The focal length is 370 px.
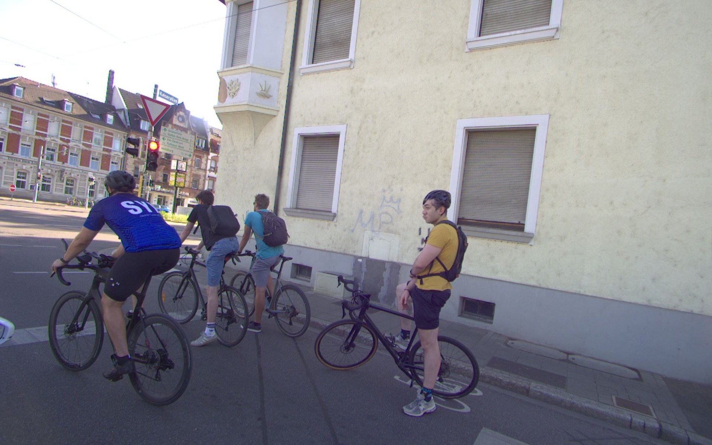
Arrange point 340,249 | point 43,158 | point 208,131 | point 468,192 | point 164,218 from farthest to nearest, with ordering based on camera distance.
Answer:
point 208,131, point 43,158, point 340,249, point 468,192, point 164,218

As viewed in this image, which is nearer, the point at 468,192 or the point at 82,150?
the point at 468,192

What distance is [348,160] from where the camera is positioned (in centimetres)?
804

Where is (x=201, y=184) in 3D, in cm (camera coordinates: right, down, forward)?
(-2799, -837, 6585)

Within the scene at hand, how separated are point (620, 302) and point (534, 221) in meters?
1.64

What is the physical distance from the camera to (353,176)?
796 cm

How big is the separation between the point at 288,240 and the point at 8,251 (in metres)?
8.09

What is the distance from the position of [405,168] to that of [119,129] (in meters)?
59.8

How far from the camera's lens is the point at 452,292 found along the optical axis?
128 inches

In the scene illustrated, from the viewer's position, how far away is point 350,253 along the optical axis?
7.91 m

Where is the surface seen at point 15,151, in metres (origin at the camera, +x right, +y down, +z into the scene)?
(-41.27, -9.36, 44.13)

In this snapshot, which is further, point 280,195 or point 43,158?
point 43,158

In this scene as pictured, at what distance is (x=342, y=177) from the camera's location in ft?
26.6

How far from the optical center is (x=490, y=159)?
21.8 ft

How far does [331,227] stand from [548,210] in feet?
14.2

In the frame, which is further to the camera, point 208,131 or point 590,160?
point 208,131

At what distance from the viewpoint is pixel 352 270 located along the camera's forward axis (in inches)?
306

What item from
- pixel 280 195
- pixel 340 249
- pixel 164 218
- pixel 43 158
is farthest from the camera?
pixel 43 158

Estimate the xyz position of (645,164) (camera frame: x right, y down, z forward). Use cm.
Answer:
(422, -96, 538)

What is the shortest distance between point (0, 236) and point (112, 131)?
5102 centimetres

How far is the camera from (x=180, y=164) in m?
33.3

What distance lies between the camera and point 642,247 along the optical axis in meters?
5.32

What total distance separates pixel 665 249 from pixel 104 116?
64491 mm
